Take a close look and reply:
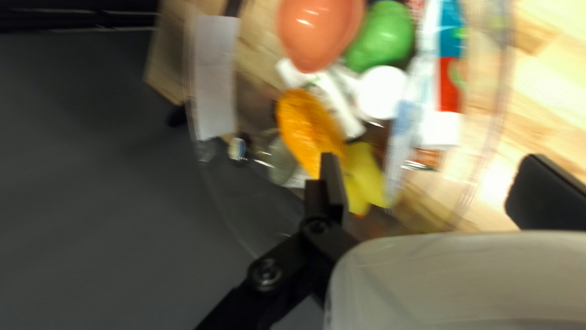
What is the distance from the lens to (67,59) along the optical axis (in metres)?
0.601

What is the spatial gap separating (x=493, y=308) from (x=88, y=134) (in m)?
0.588

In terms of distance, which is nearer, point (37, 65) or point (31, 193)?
point (31, 193)

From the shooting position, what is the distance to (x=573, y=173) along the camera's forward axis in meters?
0.399

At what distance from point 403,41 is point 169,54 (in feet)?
1.524

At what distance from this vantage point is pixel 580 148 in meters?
0.386

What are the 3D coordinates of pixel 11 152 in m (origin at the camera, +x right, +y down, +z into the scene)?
(-0.380, -0.022, 0.438)

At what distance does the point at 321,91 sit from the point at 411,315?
308 mm

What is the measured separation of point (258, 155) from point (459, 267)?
1.026ft

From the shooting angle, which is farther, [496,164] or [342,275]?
[496,164]

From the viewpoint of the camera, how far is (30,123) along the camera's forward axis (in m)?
0.479

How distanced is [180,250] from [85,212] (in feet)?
0.435

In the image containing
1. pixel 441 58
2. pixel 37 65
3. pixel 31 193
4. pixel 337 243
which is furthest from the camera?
pixel 37 65

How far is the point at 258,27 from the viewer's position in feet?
1.661

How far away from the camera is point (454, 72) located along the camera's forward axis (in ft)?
0.923

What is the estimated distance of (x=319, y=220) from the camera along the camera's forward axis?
0.106 m

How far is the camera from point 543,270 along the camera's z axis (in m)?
0.069

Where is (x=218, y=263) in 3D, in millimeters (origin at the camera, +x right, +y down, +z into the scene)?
(-106, 134, 462)

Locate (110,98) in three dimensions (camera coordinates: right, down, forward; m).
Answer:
(-0.334, -0.129, 0.592)

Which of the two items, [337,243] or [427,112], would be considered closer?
[337,243]

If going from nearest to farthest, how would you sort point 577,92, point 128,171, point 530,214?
point 530,214 → point 577,92 → point 128,171

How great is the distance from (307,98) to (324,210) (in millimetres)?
242

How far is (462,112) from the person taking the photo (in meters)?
0.299
